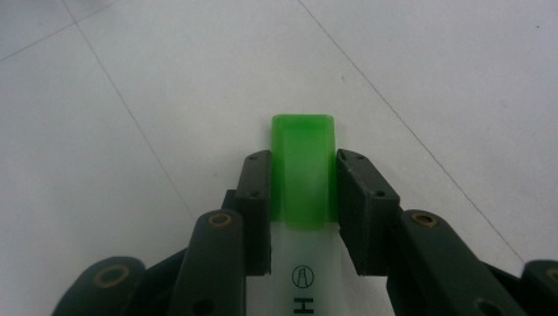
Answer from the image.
Input: Point to the green-capped marker, then give the depth in centimetres. Return JSON.
Output: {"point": [303, 166], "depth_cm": 8.8}
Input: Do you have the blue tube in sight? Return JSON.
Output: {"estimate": false}
